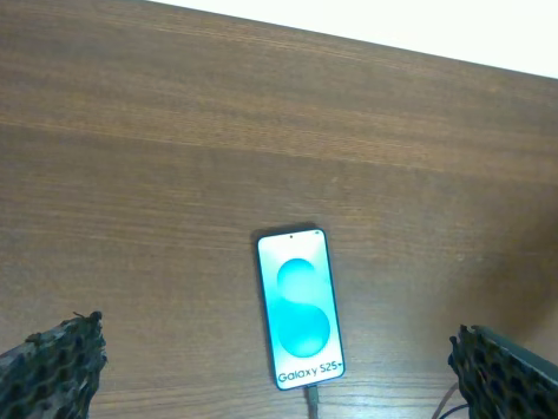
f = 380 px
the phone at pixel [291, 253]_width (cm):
7.4
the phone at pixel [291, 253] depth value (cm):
39.8
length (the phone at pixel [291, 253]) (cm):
15.5
